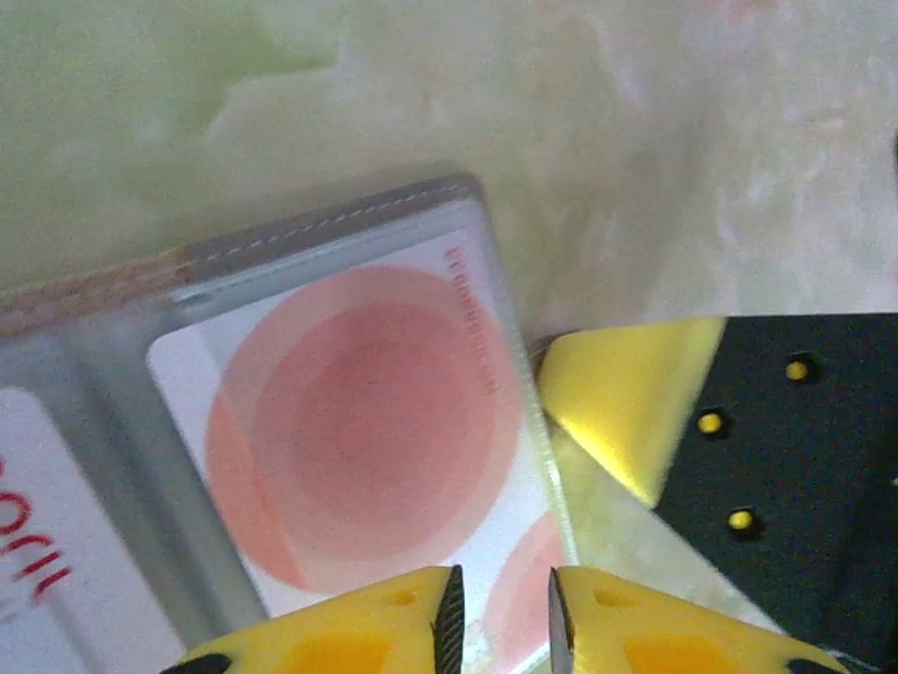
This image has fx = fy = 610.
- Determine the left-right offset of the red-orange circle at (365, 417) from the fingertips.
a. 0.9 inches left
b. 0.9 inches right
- a. 0.9 inches left
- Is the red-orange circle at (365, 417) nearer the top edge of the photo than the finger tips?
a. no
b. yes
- b. yes
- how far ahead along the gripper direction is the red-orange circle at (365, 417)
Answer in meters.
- 0.014 meters
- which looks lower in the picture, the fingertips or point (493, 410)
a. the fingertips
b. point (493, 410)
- a. the fingertips
